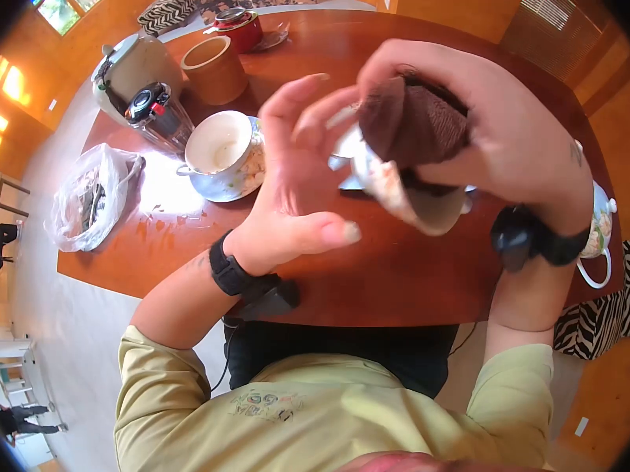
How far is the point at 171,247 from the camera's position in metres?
0.339

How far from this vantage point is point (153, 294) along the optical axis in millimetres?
241

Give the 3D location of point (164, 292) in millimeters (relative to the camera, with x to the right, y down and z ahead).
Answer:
(-175, 64, 237)

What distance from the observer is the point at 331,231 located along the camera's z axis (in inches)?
4.93

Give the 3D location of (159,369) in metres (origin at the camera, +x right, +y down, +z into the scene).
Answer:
(-0.182, 0.154, 0.208)

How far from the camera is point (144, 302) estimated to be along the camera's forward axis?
24.3cm

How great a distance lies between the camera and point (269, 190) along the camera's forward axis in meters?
0.172

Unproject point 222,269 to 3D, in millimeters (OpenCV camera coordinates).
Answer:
(-87, 31, 213)

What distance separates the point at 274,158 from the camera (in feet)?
0.548

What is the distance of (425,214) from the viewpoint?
0.160m

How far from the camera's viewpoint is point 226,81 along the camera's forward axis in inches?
13.22

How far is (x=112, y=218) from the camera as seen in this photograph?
13.24 inches
